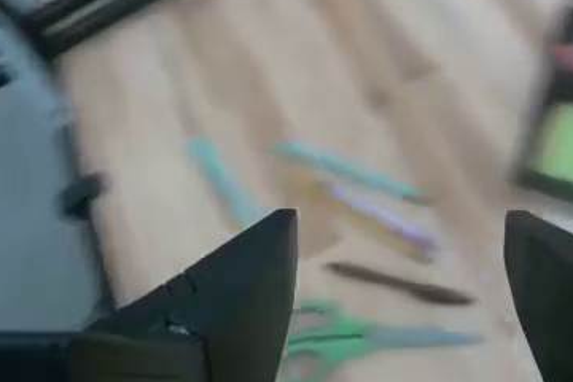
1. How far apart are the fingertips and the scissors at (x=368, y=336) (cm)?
Approx. 38.0 centimetres
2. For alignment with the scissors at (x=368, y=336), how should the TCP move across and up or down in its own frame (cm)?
Right by 0.2 centimetres / down by 26.8 centimetres
